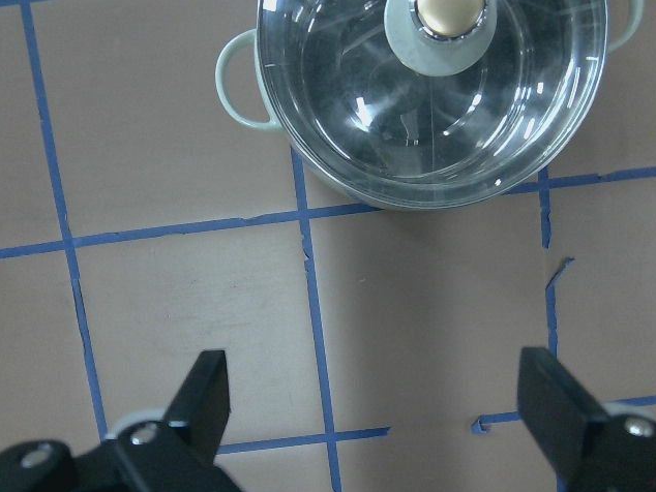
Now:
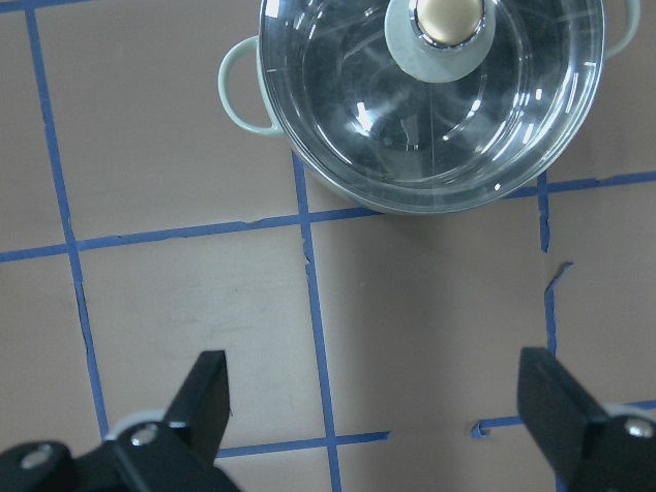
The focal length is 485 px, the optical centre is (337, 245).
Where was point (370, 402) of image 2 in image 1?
[370, 399]
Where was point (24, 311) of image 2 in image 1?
[21, 308]
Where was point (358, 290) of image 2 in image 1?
[358, 287]
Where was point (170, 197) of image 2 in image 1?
[167, 194]
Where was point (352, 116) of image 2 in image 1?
[351, 111]
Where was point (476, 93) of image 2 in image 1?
[477, 87]
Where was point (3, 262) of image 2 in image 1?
[0, 258]
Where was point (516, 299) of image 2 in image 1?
[517, 295]
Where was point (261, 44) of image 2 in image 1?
[259, 37]
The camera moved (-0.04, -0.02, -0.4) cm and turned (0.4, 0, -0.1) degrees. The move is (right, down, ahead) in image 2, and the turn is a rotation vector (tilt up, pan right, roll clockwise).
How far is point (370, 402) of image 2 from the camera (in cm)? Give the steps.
Match in image 1: (370, 399)
Lens distortion: small
Without the rotation = (370, 399) rotated by (-0.4, 0, 0.1) degrees = (370, 403)
Parallax in y = 403 - 402 = 1 px, too small to triangulate
Depth by eye ≈ 50.5 cm
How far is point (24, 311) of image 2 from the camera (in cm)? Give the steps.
Match in image 1: (21, 308)
Lens distortion: small
Without the rotation = (21, 308) rotated by (-0.4, 0, 0.1) degrees = (21, 311)
Parallax in x = 21 - 24 = -3 px, too small to triangulate
Depth by eye ≈ 49.6 cm
